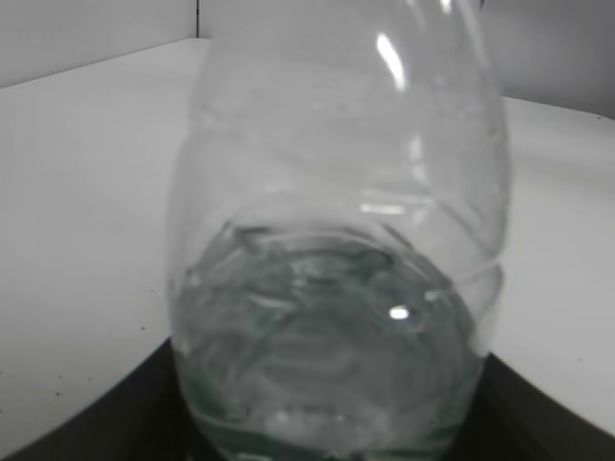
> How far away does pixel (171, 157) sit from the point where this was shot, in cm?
34.0
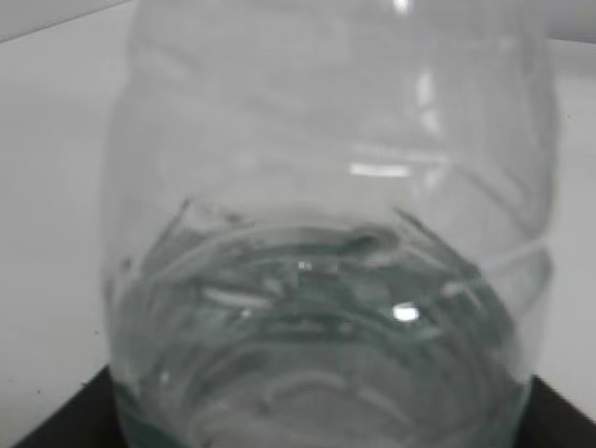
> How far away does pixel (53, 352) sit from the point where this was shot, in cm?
20.2
